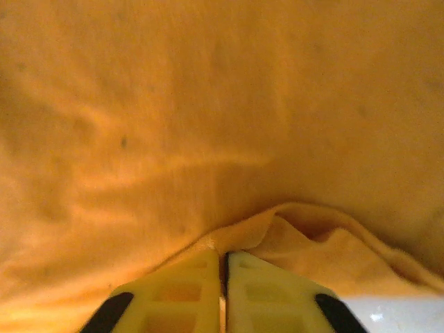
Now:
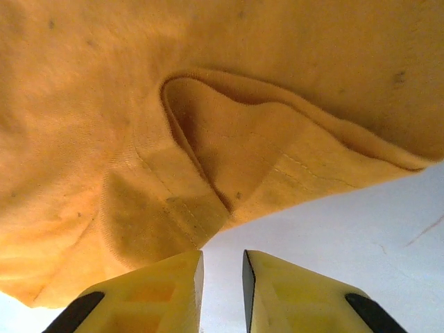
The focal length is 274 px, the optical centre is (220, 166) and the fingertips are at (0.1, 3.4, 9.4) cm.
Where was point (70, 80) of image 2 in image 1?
[130, 185]
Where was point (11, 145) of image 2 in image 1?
[51, 229]
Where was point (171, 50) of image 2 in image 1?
[241, 176]
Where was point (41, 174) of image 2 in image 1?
[78, 256]
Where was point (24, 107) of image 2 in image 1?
[74, 200]
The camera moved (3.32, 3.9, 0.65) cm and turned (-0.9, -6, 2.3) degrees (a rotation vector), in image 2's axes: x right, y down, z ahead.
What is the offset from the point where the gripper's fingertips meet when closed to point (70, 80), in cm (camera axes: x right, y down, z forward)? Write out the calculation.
In image 1: (130, 185)
Lens distortion: small
Corrected for the turn = (130, 185) rotated by (0.9, 6, -2.3) degrees = (162, 183)
Parallax in y = 183 − 80 = 103 px
Pixels from centre = 183 − 166 = 17 px
Depth = (focal length × move down − pixels from centre × move ahead) / parallax = (274 × 3.9 − 17 × 0.65) / 103 = (1068.6 − 11.05) / 103 = 1057.55 / 103 = 10.3 cm
Right of the camera = (x − centre x) × depth / focal length = (70 − 220) × 10.3 / 274 = -5.6 cm
Down from the camera = (y − centre y) × depth / focal length = (80 − 166) × 10.3 / 274 = -3.2 cm
Offset = (right, down, depth) − fingertips = (-5.6, -3.2, 10.3) − (0.1, 3.4, 9.4) = (-5.7, -6.6, 0.9) cm
Would closing now pinch that exact spot? no
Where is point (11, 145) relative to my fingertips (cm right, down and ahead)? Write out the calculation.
In image 1: (51, 229)
Lens distortion: small
Corrected for the turn = (51, 229) rotated by (0.9, 6, -2.3) degrees = (91, 227)
Parallax in y = 227 − 145 = 82 px
Pixels from centre = 227 − 166 = 61 px
Depth = (focal length × move down − pixels from centre × move ahead) / parallax = (274 × 3.9 − 61 × 0.65) / 82 = (1068.6 − 39.65) / 82 = 1028.95 / 82 = 12.5 cm
Right of the camera ≈ -9.7 cm
Down from the camera ≈ -1.0 cm
Offset = (right, down, depth) − fingertips = (-9.7, -1.0, 12.5) − (0.1, 3.4, 9.4) = (-9.8, -4.4, 3.1) cm
Would closing now pinch that exact spot? no
